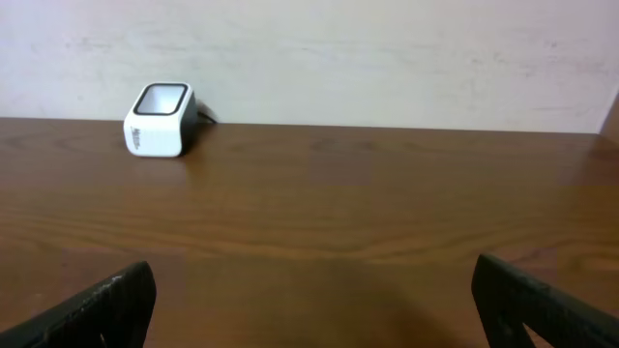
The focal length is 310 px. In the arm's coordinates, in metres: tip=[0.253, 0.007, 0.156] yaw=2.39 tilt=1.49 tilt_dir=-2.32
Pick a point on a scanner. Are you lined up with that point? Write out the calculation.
Scanner: at (161, 120)
Spot straight below the gripper: below the image
Offset right in the image ≈ -0.219 m
Offset up in the image ≈ 0.377 m
Image right, in the arm's axes = (cos(yaw), sin(yaw)) = (cos(2.39), sin(2.39)) = (-0.731, 0.683)
Image up, in the arm's axes = (-sin(yaw), cos(yaw)) = (-0.683, -0.731)
Move = offset right · image right + offset up · image up = -0.219 · (-0.731, 0.683) + 0.377 · (-0.683, -0.731) = (-0.097, -0.425) m
Target = tip + move = (0.253, 0.007) + (-0.097, -0.425) = (0.156, -0.418) m
Distance to move = √((-0.097)² + (-0.425)²) = 0.436 m
Lined up (within 0.02 m)? 0.436 ≥ 0.02, so no
